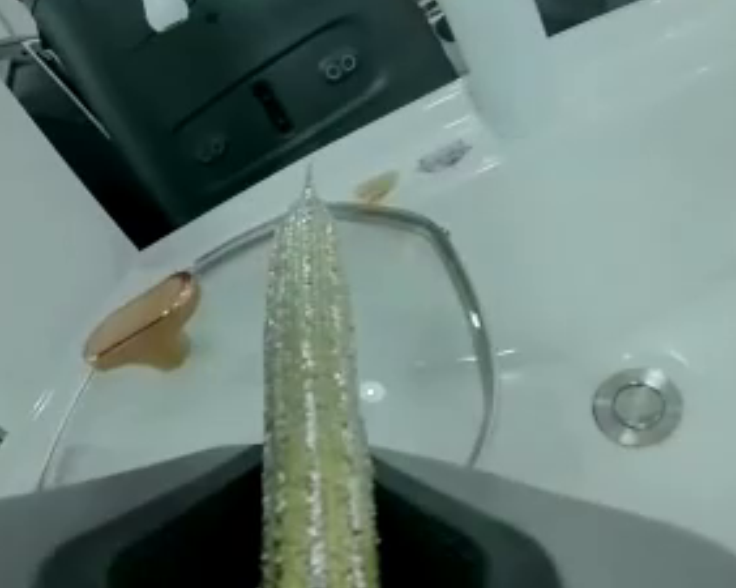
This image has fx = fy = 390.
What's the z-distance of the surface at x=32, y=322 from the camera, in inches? Looks like 13.6 inches.
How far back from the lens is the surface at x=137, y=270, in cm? Roughly 41.7 centimetres.
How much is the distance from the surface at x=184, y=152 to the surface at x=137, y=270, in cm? approx 24.2 centimetres
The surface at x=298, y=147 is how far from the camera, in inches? The camera is 22.5 inches from the surface at x=298, y=147.
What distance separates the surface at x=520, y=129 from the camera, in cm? Roughly 24.7 centimetres.
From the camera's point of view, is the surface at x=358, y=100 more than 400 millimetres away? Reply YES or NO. YES.
